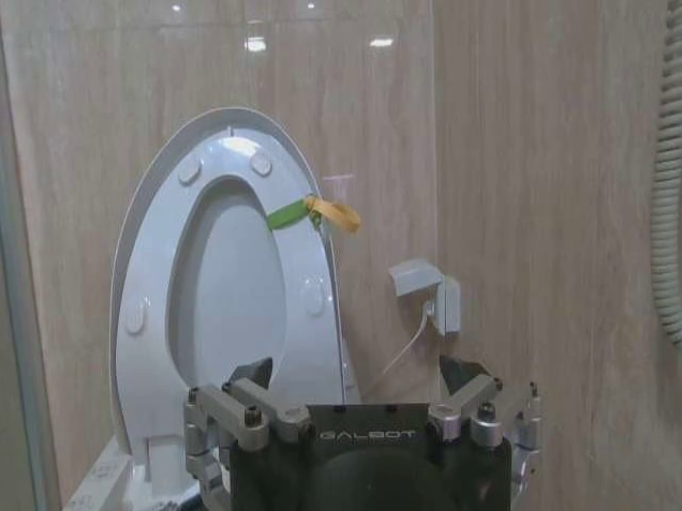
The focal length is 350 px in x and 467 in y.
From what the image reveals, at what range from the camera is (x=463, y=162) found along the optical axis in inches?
29.72

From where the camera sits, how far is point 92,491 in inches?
22.45

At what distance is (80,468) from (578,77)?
121.9 centimetres

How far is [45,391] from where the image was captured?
0.890 metres

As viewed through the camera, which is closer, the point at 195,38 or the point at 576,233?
the point at 576,233

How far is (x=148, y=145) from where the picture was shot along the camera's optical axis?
87.2cm

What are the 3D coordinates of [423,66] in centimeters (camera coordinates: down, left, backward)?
(-36.8, -21.3, -90.4)

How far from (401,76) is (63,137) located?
85.3 centimetres

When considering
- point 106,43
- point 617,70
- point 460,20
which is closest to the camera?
point 617,70

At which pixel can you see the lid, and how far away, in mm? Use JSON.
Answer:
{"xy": [228, 133], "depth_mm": 647}

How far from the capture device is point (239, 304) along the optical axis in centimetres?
63.3

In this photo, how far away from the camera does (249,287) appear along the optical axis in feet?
2.082

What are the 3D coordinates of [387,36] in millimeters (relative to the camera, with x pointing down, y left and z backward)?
(-420, -119, -891)

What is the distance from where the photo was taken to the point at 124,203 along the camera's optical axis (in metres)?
0.879

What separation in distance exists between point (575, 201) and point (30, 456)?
1261 millimetres

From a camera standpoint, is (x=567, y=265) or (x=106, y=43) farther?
(x=106, y=43)

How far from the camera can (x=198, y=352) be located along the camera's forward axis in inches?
24.50

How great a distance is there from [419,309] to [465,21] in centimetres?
53.2
